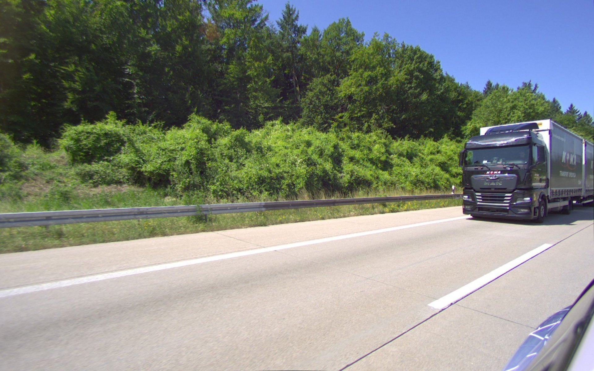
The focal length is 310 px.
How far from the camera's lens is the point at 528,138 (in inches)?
445

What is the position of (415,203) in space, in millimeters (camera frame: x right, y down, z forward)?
(6942, 1175, 17477)

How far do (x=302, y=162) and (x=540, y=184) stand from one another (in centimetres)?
1031

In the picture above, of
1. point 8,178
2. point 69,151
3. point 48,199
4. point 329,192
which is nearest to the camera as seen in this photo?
point 48,199

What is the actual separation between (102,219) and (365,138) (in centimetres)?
2201

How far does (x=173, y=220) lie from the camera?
9090mm

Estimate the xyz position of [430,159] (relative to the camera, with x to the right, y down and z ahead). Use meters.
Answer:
(13.69, -2.20, 30.55)

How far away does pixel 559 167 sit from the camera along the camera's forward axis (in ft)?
42.9

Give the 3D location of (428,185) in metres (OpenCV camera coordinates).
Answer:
(11.10, 0.29, 25.18)

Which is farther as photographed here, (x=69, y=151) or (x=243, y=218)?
(x=69, y=151)

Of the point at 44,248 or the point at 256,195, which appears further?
the point at 256,195

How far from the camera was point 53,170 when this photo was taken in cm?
1330

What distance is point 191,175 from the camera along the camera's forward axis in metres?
12.9

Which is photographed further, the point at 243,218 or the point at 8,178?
the point at 8,178

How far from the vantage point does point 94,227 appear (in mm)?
7741

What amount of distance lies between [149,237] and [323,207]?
7594mm

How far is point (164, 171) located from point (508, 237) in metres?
12.6

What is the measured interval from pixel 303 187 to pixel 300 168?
990 mm

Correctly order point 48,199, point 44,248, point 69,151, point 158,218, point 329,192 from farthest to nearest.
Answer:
point 329,192 → point 69,151 → point 48,199 → point 158,218 → point 44,248

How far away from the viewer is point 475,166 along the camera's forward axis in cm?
1255

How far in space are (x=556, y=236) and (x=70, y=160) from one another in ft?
61.7

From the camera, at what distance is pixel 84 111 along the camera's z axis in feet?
80.7

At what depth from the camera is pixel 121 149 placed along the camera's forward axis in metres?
13.4
